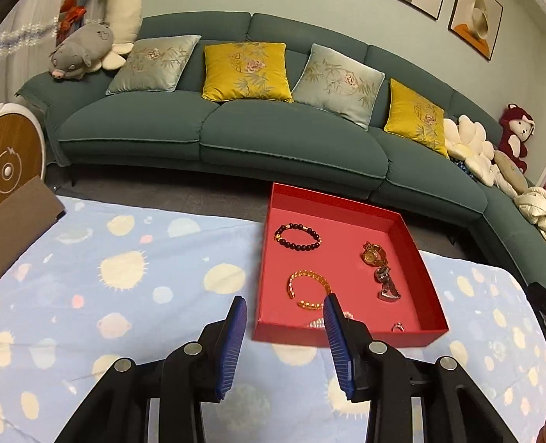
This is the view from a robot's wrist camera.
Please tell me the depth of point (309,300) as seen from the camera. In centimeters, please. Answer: 28.5 cm.
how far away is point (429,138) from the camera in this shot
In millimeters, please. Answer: 1052 mm.
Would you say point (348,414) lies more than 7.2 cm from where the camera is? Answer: Yep.
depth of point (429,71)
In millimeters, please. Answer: 1176 mm.
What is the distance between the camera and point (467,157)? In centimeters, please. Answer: 103.7 cm.
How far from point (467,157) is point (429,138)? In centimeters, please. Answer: 29.4 cm.
